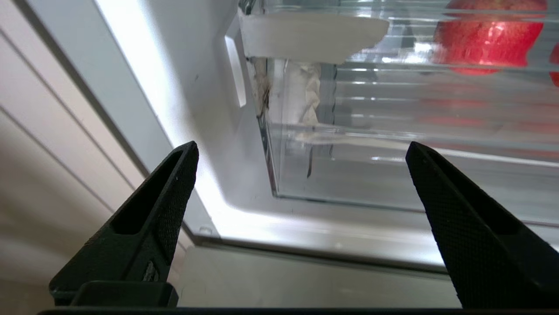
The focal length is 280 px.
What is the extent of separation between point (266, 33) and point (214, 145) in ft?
0.251

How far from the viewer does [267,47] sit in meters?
0.125

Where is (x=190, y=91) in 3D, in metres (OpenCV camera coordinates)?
(-0.044, -0.033, 0.141)

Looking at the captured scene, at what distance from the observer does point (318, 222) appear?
20.7cm

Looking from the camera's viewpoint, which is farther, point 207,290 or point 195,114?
point 207,290

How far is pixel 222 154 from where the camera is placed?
0.180 meters

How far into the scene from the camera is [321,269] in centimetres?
23.3

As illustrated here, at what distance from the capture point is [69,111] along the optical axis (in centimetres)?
18.2

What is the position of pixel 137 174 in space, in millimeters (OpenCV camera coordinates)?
(-120, 14, 241)

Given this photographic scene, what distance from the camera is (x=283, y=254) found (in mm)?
242

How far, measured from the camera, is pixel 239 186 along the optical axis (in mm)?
205

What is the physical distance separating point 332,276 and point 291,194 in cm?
7.9

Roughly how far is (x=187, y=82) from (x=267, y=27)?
0.048m

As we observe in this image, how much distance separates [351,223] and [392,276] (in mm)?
67

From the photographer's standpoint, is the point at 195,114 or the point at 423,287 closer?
the point at 195,114

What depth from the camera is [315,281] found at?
22.7 cm

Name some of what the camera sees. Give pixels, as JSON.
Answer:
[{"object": "smooth red fruit", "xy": [487, 35]}]
